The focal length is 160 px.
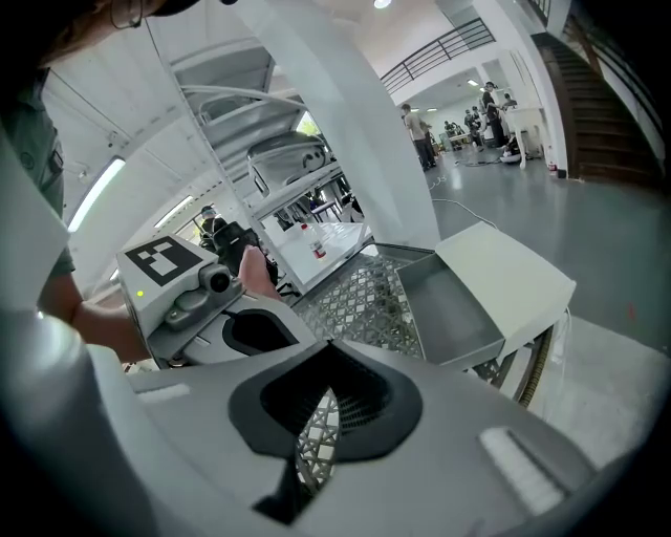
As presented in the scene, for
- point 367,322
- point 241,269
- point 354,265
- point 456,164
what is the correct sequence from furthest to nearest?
point 456,164 → point 241,269 → point 354,265 → point 367,322

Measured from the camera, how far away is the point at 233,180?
4.116 ft

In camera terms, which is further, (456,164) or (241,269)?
(456,164)

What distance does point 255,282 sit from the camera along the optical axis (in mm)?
1057

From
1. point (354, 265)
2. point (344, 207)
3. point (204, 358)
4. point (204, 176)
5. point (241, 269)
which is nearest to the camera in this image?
point (204, 358)

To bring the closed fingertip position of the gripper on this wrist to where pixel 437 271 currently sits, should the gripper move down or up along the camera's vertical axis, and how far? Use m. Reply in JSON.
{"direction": "up", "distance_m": 0.031}

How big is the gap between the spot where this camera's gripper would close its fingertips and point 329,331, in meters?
0.339

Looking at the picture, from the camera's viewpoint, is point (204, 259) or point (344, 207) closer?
point (204, 259)

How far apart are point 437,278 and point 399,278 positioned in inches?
3.74

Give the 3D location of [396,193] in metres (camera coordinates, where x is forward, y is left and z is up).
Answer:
(0.551, -0.240, 0.262)

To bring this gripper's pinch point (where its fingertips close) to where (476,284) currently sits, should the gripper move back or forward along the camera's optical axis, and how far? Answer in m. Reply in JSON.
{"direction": "forward", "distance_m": 0.108}

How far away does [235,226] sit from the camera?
144.8cm

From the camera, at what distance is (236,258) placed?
1.444 m

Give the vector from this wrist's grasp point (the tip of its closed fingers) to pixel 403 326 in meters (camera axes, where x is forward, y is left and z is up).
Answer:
(0.214, -0.161, -0.089)

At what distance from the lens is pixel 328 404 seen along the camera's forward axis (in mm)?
263

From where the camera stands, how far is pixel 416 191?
59.0 centimetres

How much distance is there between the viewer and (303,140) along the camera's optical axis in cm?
64.6

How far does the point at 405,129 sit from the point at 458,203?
4.238 ft

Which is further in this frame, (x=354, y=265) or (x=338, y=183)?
(x=338, y=183)

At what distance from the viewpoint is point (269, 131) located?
0.813 m

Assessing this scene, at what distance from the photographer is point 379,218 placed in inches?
27.17

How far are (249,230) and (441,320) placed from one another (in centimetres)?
175.9

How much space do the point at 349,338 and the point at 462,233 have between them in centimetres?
37.0

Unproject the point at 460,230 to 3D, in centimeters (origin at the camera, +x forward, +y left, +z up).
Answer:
(103.0, -99.2, 25.2)

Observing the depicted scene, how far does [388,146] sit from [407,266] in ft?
1.496

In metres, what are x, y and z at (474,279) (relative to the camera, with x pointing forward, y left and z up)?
(0.224, -0.247, -0.030)

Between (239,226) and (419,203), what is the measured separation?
63.02 inches
